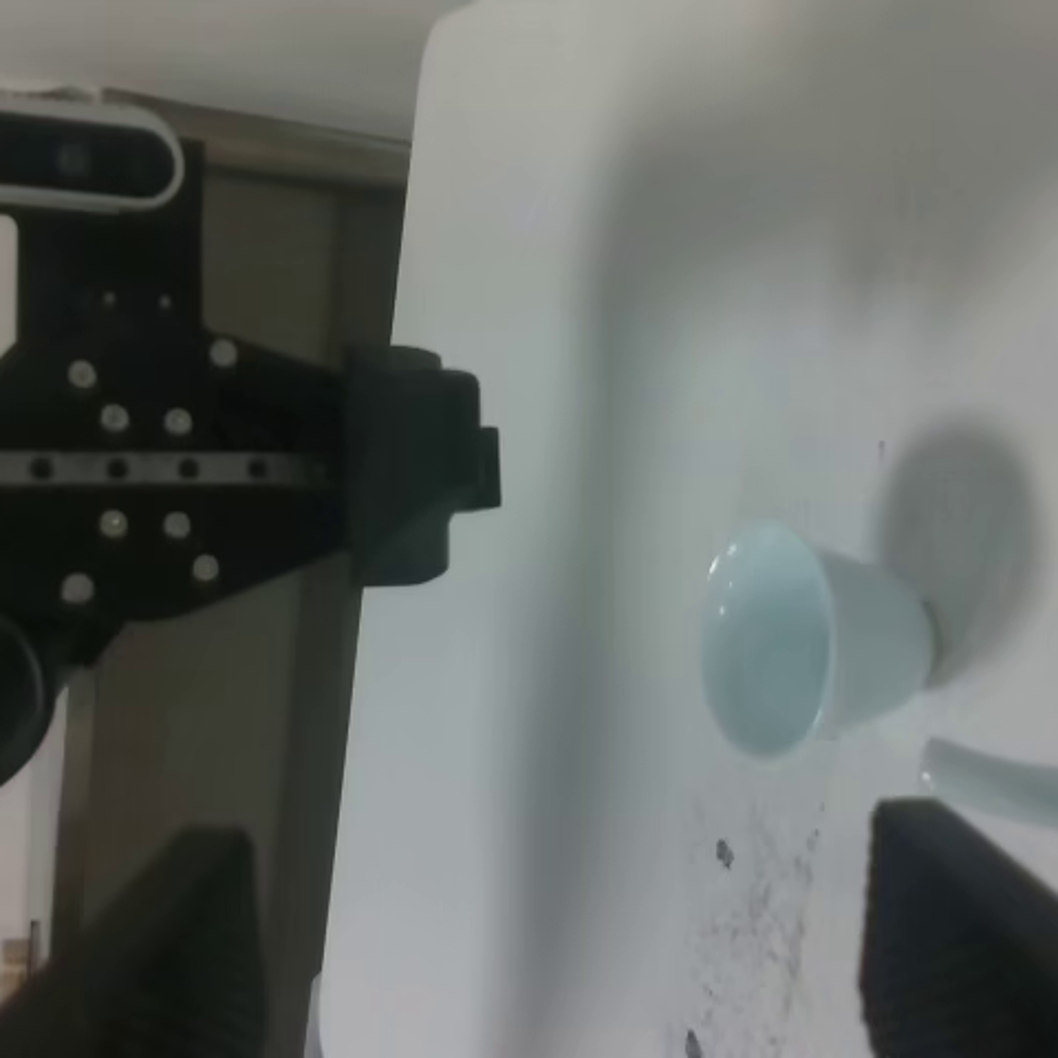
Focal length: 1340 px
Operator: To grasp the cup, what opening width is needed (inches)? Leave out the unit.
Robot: 2.0
